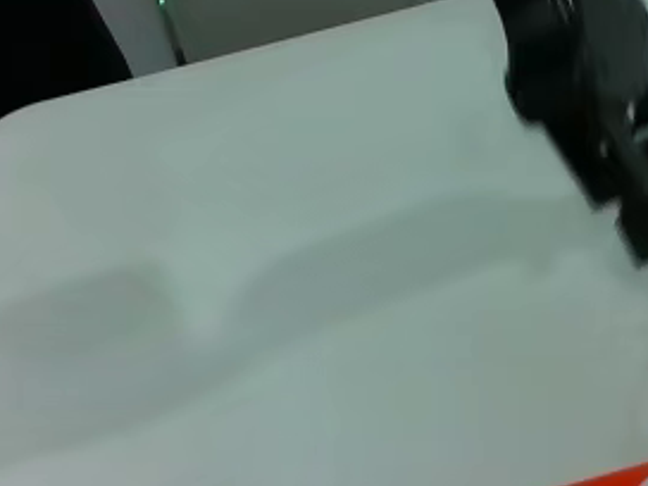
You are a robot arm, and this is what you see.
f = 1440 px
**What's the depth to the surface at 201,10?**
201.0 cm

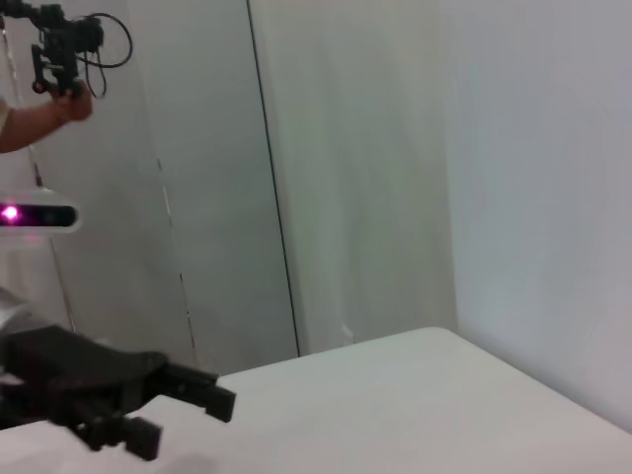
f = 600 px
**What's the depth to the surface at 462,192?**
77.5 cm

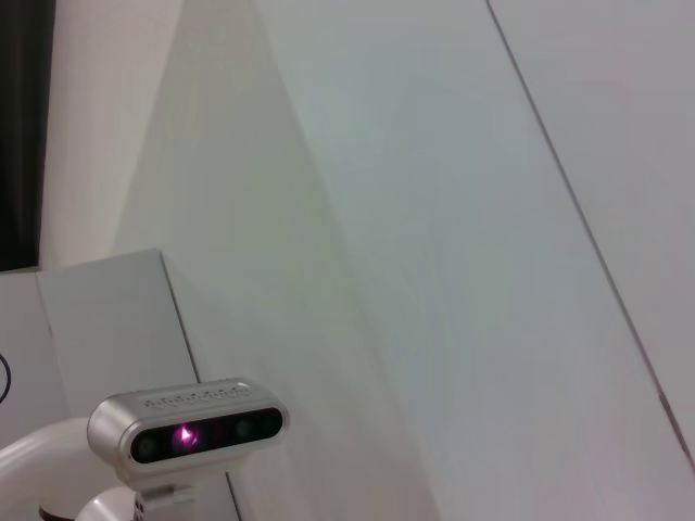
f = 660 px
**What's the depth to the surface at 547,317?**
63.8 cm

